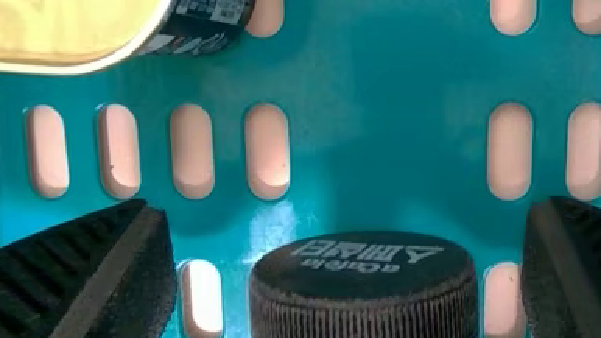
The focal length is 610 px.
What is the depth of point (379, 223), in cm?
14.5
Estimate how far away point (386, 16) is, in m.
0.137
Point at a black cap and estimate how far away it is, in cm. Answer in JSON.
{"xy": [363, 315], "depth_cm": 8.9}
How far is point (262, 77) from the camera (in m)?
0.140
